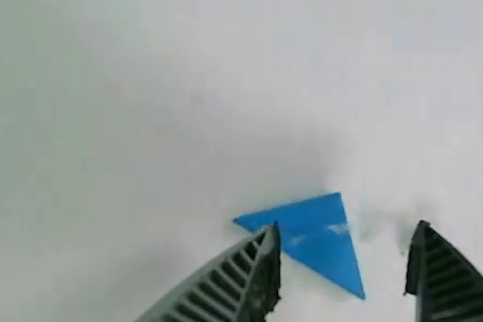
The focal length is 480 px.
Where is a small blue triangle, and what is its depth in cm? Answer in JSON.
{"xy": [313, 234], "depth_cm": 14.3}
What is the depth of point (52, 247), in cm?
13.9
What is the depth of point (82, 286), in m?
0.14
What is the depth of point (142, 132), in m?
0.15
